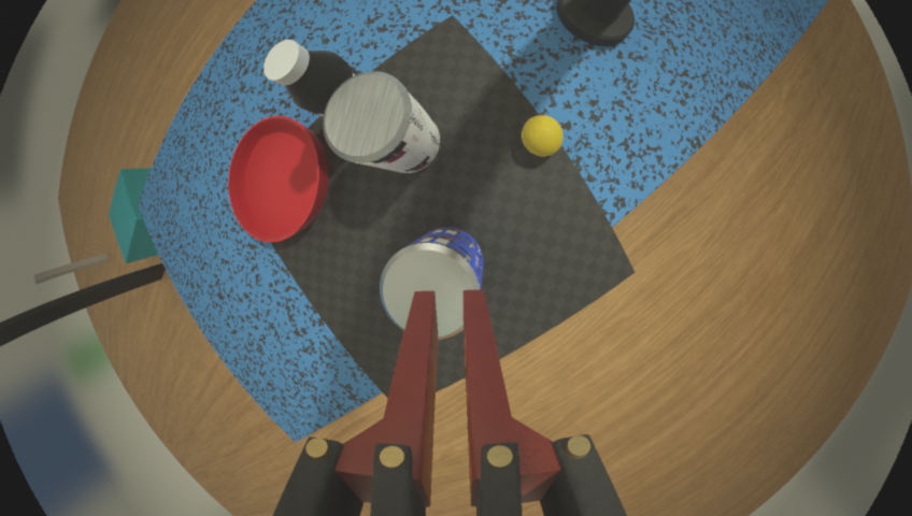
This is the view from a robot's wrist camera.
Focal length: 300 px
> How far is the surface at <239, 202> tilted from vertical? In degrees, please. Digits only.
9
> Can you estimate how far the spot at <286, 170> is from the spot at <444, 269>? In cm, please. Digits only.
25
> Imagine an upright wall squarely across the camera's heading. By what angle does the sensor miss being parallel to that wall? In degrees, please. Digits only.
76
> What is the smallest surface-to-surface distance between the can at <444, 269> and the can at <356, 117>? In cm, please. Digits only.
6
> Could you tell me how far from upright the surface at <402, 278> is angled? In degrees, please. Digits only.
90
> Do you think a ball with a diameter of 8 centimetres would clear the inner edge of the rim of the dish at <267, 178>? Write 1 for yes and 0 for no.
1
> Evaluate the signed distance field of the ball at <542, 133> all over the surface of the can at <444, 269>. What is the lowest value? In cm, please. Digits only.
10
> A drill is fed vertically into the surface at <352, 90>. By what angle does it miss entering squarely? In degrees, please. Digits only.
0
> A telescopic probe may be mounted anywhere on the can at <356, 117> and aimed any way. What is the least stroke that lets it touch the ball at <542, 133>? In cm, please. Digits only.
8
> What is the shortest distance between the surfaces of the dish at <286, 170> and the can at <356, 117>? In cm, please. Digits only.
6
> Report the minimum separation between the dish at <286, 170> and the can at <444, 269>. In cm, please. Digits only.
12
